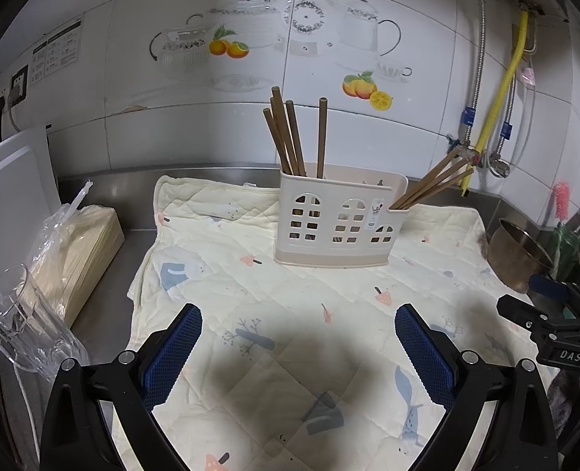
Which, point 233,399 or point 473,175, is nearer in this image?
point 233,399

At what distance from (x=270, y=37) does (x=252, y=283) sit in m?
0.380

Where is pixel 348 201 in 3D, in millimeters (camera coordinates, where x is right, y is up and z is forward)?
(75, 44, 303)

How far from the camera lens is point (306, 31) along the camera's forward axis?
0.282 meters

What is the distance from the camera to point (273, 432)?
0.165m

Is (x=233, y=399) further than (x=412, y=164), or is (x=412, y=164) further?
(x=412, y=164)

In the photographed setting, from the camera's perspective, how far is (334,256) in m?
0.358

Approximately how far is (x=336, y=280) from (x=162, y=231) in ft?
0.969

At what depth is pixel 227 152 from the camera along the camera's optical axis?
39.0 centimetres

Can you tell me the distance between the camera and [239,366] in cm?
22.0

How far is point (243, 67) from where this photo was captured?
30.9 centimetres

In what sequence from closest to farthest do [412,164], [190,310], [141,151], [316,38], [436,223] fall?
[190,310]
[316,38]
[141,151]
[412,164]
[436,223]

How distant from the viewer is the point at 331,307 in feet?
0.992

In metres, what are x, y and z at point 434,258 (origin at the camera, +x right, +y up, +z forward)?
(0.282, -0.045, 0.410)

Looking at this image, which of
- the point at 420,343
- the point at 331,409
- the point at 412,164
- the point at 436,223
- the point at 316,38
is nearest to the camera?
the point at 420,343

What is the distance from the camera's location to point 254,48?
29.2cm

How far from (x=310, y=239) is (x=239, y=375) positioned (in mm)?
204

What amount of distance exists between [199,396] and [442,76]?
63.2cm

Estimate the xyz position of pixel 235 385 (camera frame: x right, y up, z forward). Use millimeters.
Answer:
(-56, -148, 201)

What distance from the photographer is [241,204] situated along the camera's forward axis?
38.9 cm

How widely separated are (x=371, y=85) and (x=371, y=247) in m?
0.282

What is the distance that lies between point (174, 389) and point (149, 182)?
1.093 feet

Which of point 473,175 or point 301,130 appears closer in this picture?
point 301,130
